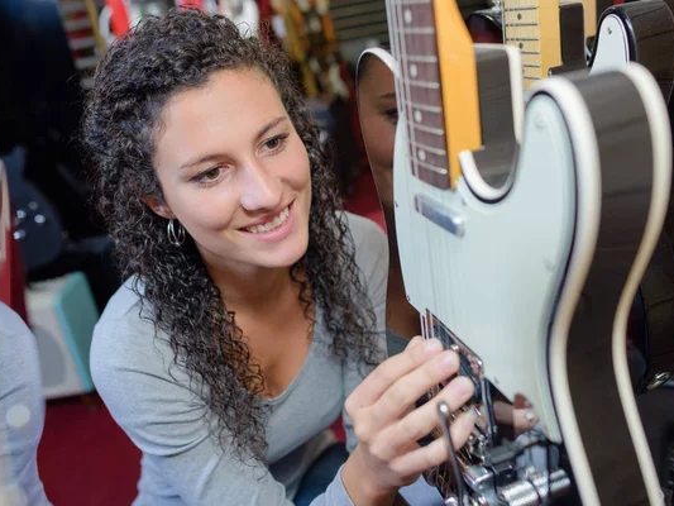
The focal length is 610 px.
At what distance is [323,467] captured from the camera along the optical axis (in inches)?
41.2

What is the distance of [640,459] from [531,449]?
0.08 m

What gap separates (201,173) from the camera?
2.21ft

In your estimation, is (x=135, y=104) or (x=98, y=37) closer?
(x=135, y=104)

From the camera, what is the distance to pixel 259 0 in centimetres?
259

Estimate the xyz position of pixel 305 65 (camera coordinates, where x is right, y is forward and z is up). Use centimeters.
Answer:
(-16, 299, 92)

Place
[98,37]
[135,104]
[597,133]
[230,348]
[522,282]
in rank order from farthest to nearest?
[98,37]
[230,348]
[135,104]
[522,282]
[597,133]

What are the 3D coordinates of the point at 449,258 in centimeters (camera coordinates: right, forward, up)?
(10, 54, -1)

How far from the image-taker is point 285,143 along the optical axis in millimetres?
720

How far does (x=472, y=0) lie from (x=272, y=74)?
2.32 metres

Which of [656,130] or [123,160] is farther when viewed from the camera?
[123,160]

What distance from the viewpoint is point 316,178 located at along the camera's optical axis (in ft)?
2.94

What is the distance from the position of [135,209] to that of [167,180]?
0.36 feet

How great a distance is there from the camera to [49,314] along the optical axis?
1722mm

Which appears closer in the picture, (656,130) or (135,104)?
(656,130)

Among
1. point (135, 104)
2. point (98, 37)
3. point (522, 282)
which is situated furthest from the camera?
point (98, 37)

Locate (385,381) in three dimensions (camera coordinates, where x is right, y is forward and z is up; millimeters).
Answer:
(43, 546, -115)

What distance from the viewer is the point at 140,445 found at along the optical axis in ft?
2.65

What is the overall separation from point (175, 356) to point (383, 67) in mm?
436

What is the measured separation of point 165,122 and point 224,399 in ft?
1.16

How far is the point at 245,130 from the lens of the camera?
664 millimetres

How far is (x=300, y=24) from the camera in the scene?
2971 millimetres

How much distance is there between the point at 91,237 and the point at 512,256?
1946 millimetres
